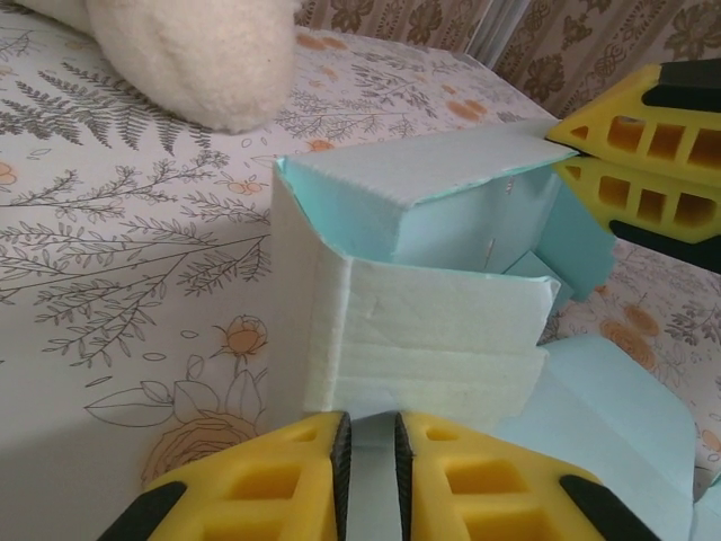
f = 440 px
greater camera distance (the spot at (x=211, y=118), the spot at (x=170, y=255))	spot at (x=211, y=118)
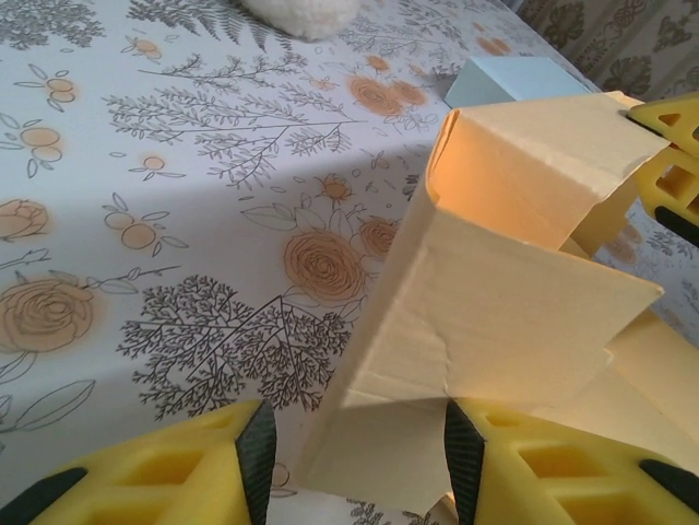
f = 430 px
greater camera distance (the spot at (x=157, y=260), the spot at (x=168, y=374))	spot at (x=157, y=260)
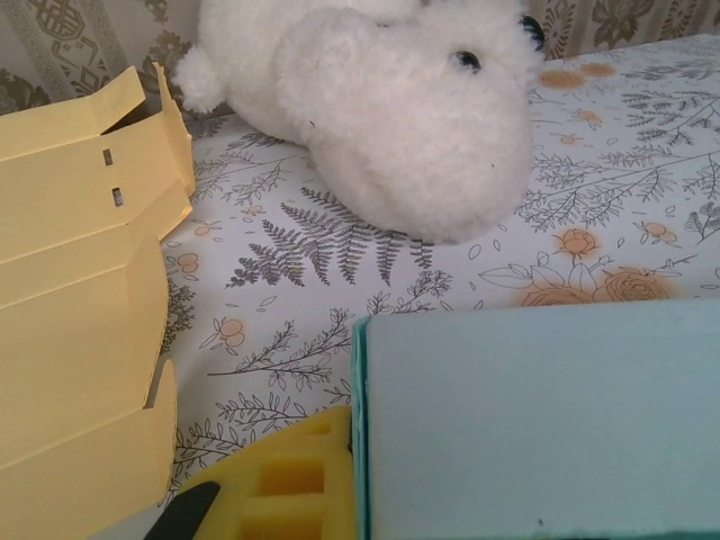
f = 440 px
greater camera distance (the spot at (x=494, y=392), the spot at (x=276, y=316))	spot at (x=276, y=316)
